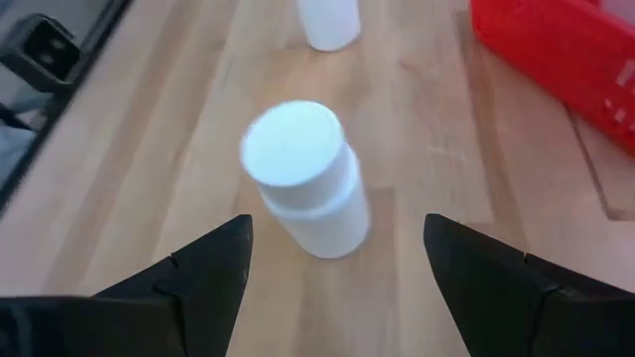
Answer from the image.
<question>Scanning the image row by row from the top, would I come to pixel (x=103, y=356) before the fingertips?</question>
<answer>no</answer>
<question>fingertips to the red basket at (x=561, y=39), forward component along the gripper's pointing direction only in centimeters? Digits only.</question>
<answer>5.8</answer>
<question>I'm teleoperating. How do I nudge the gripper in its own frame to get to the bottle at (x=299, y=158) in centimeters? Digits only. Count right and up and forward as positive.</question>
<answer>[-1.6, +2.5, +0.4]</answer>
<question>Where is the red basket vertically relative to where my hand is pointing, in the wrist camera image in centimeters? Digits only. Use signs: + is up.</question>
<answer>+6.3</answer>
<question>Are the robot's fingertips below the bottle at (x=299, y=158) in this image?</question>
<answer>yes</answer>
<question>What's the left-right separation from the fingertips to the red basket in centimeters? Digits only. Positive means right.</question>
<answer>+9.8</answer>
